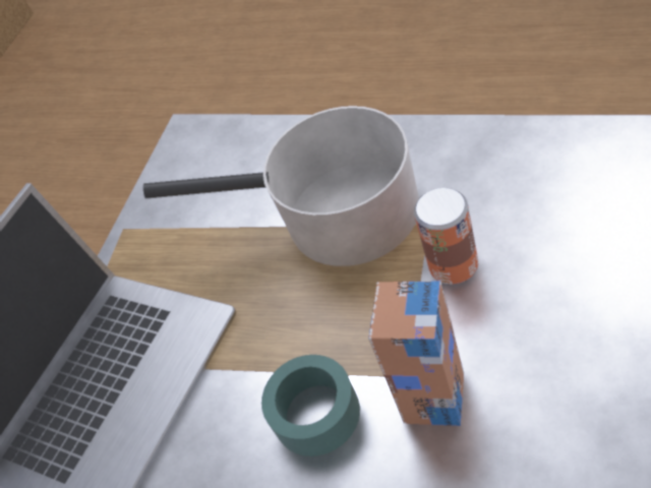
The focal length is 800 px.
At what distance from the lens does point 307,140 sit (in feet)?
3.84

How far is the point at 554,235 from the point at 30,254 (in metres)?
0.69

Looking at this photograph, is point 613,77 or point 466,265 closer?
point 466,265

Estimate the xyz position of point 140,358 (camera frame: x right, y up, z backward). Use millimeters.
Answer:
(-250, -155, -1086)

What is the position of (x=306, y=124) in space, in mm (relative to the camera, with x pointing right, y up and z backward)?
(-27, 171, -1151)

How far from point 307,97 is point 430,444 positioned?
162.1 centimetres

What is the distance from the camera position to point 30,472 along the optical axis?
3.345 feet

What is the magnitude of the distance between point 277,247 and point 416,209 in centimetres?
26.4

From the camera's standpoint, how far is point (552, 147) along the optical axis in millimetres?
1146

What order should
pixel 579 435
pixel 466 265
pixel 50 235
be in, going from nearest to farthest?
pixel 579 435, pixel 466 265, pixel 50 235

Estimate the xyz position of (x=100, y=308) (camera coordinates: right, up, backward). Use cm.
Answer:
(-32.6, -9.4, -116.3)

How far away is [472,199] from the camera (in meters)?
1.12

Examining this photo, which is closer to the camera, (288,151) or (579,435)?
(579,435)

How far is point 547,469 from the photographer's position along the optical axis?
86.5cm

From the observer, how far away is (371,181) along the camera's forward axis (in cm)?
119.1

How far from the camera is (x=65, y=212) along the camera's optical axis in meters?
2.34

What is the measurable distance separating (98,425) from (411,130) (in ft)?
2.06

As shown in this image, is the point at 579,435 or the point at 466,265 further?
the point at 466,265

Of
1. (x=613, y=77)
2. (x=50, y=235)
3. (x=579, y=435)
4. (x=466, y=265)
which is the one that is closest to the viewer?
(x=579, y=435)

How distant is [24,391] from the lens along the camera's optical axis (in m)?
1.08

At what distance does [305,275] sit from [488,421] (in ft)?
1.10

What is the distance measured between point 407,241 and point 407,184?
8.7 centimetres

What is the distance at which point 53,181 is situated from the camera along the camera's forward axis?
2448 millimetres
